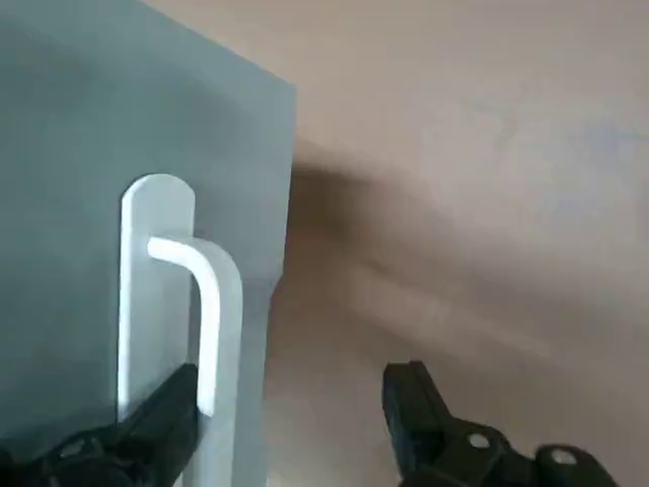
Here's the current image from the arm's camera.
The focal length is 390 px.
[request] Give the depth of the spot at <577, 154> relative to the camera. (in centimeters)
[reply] roughly 28.9 centimeters
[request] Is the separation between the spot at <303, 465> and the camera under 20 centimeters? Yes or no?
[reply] no
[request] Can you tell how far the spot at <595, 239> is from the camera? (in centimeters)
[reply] roughly 28.9 centimeters
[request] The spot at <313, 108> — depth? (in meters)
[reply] roughly 0.378 meters
